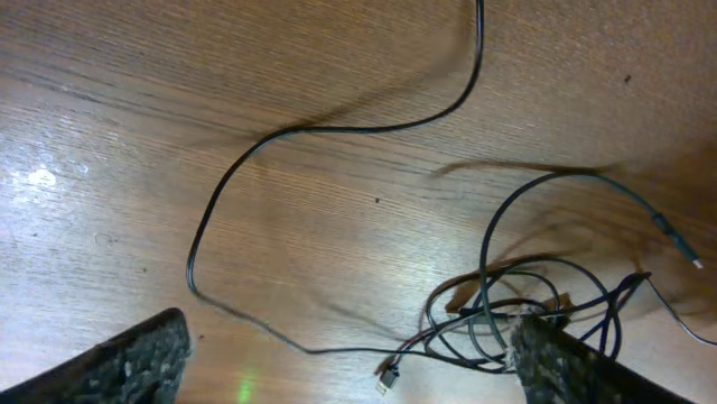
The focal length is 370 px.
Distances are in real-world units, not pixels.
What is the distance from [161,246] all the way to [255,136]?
108 mm

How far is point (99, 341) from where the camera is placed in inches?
11.56

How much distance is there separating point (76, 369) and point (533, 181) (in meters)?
0.253

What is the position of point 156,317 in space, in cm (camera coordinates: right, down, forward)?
(-4.7, 2.6, 8.3)

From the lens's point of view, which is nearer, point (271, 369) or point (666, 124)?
point (666, 124)

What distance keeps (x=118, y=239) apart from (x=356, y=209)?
6.36 inches

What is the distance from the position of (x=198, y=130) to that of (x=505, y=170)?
0.632 ft

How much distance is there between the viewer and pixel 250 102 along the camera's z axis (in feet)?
0.661

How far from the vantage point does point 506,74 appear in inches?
8.11

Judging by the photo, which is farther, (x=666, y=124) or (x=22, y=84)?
(x=666, y=124)

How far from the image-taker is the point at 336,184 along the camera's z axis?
0.235 meters

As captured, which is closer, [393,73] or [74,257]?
[393,73]

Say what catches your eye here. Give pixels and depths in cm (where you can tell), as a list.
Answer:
- knot [538,303]: 31.8 cm
- slack cable [338,129]
- plug [389,376]: 34.3 cm

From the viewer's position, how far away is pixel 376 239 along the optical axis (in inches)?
10.34

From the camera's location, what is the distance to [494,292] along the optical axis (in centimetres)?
30.5

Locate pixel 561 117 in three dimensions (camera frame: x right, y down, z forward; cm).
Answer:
(12.5, -5.3, 22.3)

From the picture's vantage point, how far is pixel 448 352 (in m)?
0.345

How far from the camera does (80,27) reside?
17.4cm
